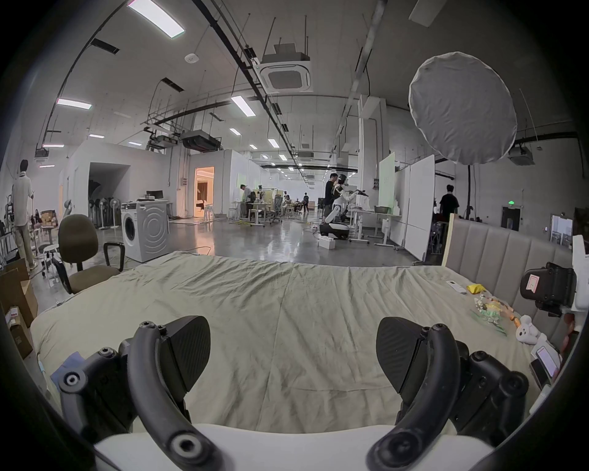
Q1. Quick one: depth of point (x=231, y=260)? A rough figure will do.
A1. 100 centimetres

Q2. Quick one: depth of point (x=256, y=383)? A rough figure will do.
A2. 27 centimetres

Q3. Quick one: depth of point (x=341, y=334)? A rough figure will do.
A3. 44 centimetres

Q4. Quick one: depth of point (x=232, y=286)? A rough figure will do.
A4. 68 centimetres

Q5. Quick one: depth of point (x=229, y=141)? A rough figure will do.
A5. 676 centimetres

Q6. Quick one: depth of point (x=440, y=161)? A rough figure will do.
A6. 587 centimetres

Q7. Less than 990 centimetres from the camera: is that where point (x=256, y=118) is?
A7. yes

